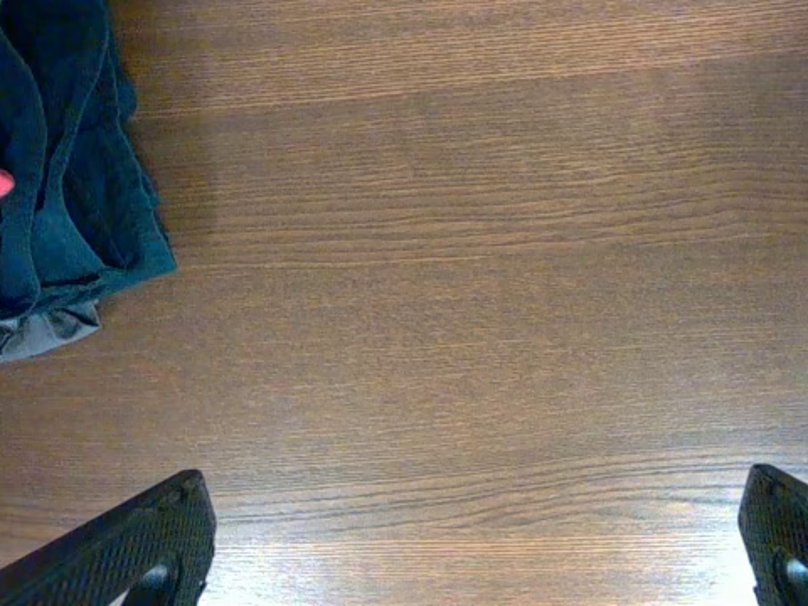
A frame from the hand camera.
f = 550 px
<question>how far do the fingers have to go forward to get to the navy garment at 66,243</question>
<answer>About 20.7cm.</answer>
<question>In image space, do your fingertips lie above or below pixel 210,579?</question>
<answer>Above.</answer>
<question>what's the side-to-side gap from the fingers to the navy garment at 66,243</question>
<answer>Left 22.5cm.</answer>
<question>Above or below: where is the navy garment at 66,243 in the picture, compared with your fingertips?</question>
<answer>Above.</answer>
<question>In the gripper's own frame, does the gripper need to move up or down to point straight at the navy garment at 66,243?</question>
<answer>Down.</answer>
